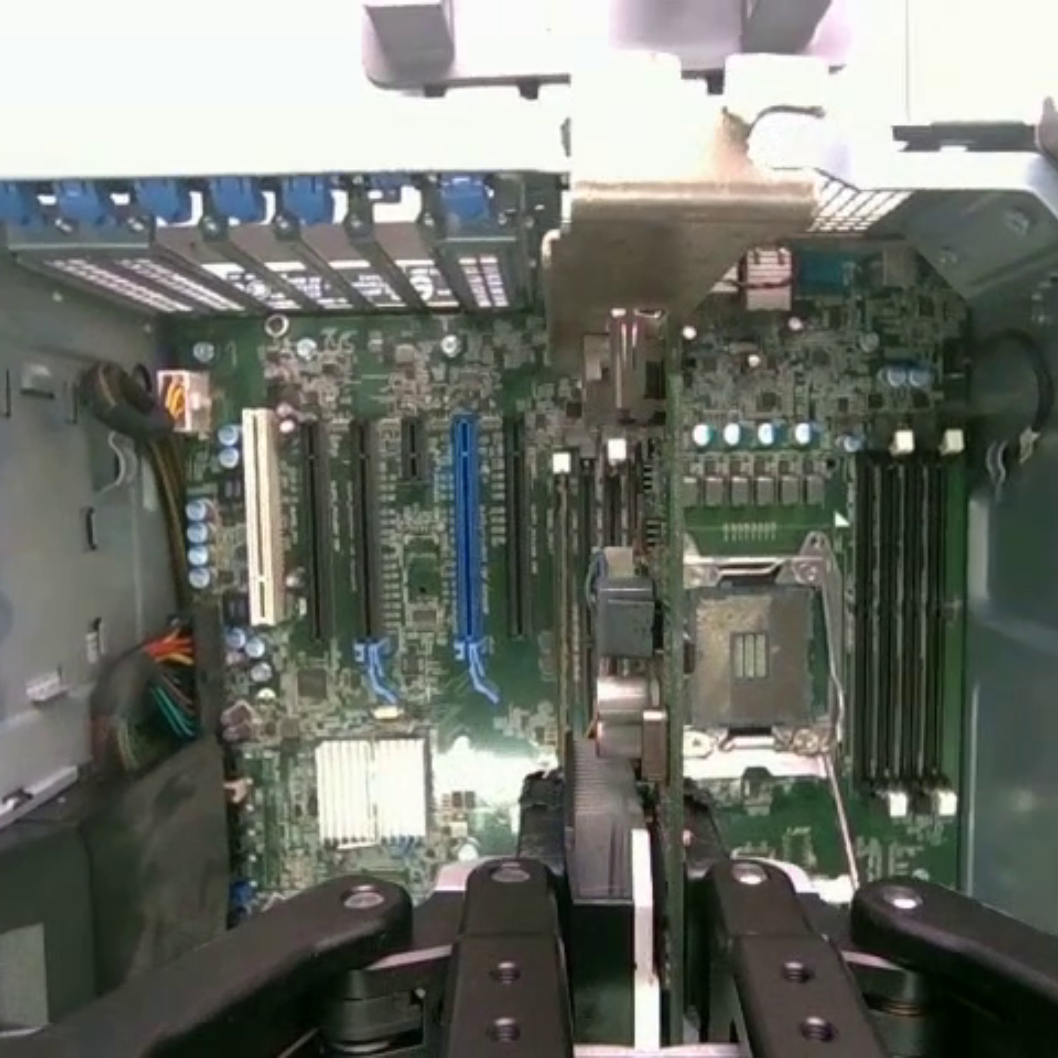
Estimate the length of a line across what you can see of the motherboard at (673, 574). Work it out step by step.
True size ~ 31.6 cm
Opposite edges: (198, 593), (962, 564)
Apparent size = sqrt((962 - 198)**2 + (593 - 564)**2) = 765 px
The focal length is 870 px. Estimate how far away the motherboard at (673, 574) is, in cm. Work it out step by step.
Depth = focal length * true size / apparent size = 870 * 31.6 / 765 = 35.9 cm
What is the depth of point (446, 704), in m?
0.360
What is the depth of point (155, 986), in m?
0.081
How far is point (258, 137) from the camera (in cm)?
19.8
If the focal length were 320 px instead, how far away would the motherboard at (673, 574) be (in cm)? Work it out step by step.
Depth = focal length * true size / apparent size = 320 * 31.6 / 765 = 13.2 cm
